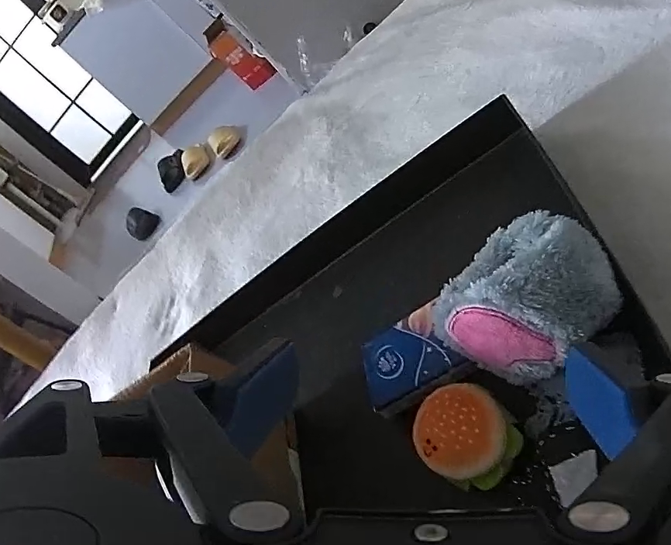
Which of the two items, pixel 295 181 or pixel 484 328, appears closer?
pixel 484 328

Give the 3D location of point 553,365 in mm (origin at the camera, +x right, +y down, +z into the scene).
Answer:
(89, 40, 226)

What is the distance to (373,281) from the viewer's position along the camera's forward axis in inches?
15.41

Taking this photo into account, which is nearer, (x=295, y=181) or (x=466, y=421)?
(x=466, y=421)

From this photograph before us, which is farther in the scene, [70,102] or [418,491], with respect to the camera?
[70,102]

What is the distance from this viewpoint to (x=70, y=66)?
2657 millimetres

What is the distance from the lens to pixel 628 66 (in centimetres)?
32.7

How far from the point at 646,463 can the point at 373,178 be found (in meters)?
0.422

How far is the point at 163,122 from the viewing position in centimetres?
254.4

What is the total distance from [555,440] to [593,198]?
14.4cm

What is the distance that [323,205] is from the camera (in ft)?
1.655

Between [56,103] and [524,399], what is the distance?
3.102 metres

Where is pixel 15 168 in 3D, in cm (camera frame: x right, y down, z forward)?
(-173.3, -49.4, 272.2)

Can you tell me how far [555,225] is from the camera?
234 mm

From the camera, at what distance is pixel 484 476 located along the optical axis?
0.813 feet

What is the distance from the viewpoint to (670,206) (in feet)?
0.843

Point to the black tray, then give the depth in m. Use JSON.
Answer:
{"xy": [336, 266], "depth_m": 0.429}

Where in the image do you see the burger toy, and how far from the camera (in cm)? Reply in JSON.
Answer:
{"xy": [465, 435], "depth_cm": 25.3}

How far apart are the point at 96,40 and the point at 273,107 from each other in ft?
3.494
